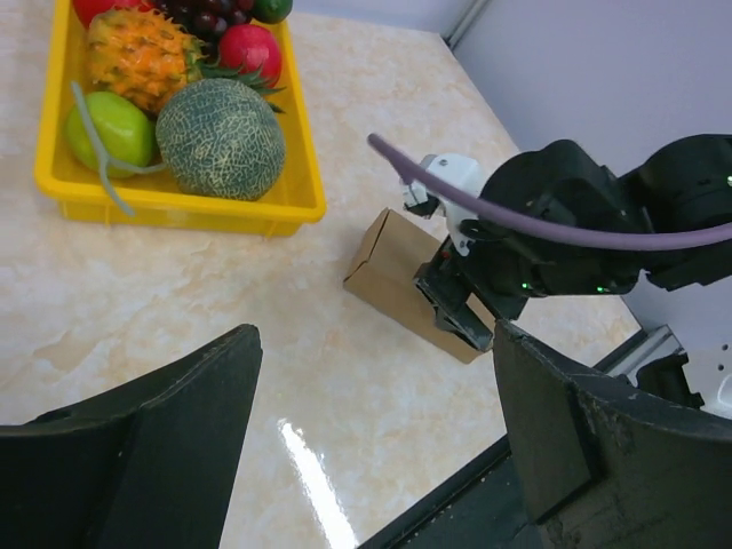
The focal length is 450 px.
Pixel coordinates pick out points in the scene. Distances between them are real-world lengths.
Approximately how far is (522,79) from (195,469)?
0.958 m

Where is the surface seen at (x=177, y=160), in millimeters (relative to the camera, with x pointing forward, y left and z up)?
(386, 168, 100)

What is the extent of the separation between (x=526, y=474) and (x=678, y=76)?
0.807 m

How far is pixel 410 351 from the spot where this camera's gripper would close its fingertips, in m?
0.364

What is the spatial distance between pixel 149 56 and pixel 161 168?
102 mm

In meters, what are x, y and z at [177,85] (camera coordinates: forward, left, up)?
(0.429, 0.188, 0.184)

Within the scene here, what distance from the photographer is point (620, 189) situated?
0.287m

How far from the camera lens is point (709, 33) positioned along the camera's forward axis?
2.130ft

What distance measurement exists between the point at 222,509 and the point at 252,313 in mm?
333

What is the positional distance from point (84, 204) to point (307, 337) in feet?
0.752

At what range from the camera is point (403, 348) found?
1.647 ft

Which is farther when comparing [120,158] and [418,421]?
[418,421]

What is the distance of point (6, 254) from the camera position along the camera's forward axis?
0.359 m

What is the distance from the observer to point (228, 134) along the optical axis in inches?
14.92

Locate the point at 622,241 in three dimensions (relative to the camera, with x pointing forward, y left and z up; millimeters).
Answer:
(247, -140, 19)

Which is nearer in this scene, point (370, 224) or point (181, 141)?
point (181, 141)

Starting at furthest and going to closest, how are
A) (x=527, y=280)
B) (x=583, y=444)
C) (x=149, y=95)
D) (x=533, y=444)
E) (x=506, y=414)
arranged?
(x=149, y=95) > (x=527, y=280) > (x=506, y=414) > (x=533, y=444) > (x=583, y=444)

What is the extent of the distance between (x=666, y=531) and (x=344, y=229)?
19.56 inches

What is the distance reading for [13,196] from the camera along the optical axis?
38.2cm

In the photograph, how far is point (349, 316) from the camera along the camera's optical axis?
48.8cm

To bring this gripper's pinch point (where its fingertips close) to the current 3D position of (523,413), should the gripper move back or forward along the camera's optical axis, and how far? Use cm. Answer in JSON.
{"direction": "back", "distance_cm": 3.3}

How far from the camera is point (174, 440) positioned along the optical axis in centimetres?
8.7

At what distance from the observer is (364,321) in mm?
494

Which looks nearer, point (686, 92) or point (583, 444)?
point (583, 444)

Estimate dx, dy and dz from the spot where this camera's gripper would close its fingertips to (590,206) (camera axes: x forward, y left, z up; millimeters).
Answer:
(112, -128, 60)

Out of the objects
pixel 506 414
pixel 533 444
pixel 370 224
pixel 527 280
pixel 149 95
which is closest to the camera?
pixel 533 444

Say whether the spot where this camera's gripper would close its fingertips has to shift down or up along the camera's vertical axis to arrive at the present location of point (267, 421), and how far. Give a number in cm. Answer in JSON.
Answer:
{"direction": "down", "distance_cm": 11.0}
